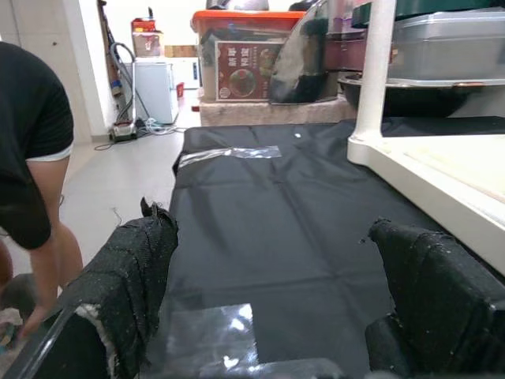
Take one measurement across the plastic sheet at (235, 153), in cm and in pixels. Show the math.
Real size: about 17.0 cm
Opposite edges: (180, 160), (279, 149)
Size in pixels = sqrt((279 - 180)^2 + (160 - 149)^2) = 100 px
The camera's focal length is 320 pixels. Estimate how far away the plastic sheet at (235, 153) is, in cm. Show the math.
Distance = focal length * real size / size in pixels = 320 * 17.0 / 100 = 54.4 cm
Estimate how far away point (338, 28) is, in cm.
108.5
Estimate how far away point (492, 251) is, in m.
0.27
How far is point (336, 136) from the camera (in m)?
0.65
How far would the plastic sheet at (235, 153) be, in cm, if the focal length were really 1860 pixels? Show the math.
Distance = focal length * real size / size in pixels = 1860 * 17.0 / 100 = 316.2 cm
